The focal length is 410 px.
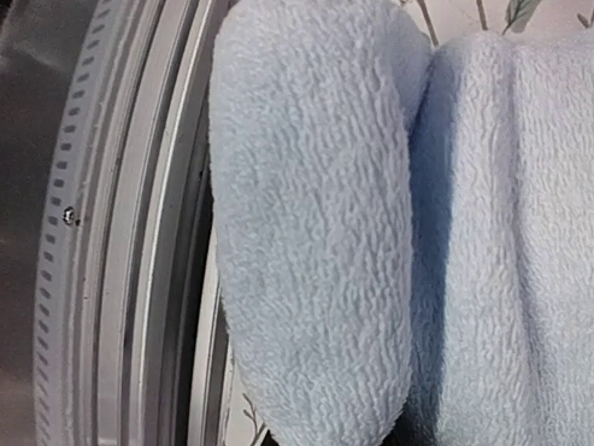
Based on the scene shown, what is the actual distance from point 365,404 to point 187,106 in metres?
0.136

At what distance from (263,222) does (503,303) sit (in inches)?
1.81

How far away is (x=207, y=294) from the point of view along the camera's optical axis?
0.167 meters

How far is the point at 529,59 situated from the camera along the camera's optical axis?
0.078m

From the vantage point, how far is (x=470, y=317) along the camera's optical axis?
0.226 feet

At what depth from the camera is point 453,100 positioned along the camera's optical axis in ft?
0.257

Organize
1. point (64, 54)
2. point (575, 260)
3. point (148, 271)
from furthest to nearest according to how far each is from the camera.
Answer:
point (64, 54) > point (148, 271) > point (575, 260)

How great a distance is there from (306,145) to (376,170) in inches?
0.49

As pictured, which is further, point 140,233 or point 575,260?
point 140,233

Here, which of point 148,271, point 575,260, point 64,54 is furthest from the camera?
point 64,54

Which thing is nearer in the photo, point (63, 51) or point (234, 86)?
point (234, 86)

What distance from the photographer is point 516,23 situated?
91mm

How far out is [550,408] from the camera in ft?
0.217

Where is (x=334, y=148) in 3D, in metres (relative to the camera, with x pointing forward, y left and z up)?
(0.067, -0.006, 0.012)

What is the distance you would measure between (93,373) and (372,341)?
0.571ft

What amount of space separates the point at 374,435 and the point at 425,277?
32 mm

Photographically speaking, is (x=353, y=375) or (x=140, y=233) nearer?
(x=353, y=375)

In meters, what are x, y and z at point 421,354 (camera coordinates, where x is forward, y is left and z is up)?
(0.075, -0.024, -0.026)

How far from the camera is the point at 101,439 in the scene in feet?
0.587

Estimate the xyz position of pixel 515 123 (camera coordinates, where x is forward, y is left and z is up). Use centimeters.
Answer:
(7.6, -4.5, 2.1)

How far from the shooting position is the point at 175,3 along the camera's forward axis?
177 millimetres

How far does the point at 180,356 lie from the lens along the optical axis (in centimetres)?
17.0

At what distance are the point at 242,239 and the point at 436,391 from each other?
0.156 ft
